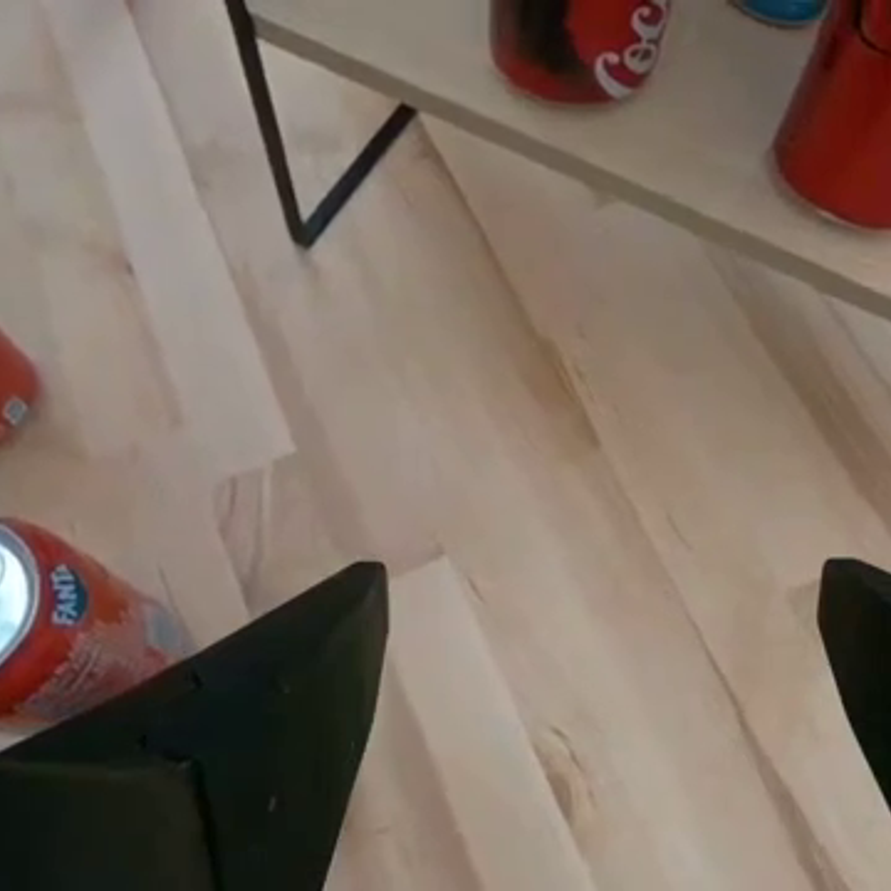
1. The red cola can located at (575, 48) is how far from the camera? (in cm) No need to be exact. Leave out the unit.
28
